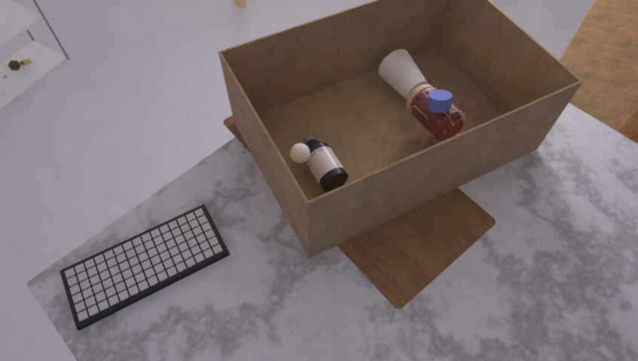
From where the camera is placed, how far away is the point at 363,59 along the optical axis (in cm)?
115.6

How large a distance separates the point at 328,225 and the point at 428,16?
0.63 metres

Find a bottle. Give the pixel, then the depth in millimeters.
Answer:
(324, 165), 969 millimeters

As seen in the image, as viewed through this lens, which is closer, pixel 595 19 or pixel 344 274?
pixel 344 274

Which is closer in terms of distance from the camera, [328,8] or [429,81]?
[429,81]

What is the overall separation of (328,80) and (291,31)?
0.683ft

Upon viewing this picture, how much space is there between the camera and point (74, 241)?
1.93 meters

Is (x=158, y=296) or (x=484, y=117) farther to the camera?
(x=484, y=117)

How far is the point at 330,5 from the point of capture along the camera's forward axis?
2797 mm

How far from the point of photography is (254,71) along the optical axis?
101.0 cm

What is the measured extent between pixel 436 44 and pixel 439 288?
69.0 cm

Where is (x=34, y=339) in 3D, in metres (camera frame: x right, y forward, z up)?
(-1.059, 1.711, -0.593)

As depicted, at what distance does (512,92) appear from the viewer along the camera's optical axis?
1069 millimetres

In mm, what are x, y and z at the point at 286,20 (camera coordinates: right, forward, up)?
(-194, 2717, 947)

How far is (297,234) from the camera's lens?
3.035 feet

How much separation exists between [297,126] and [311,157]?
144 millimetres

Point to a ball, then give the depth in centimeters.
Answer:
(299,153), 96.2 centimeters

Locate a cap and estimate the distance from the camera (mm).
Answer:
[439, 101], 925 mm

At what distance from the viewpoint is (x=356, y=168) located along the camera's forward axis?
40.90 inches

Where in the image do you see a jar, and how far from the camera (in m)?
[434,119], 0.967 m

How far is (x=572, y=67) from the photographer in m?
1.95
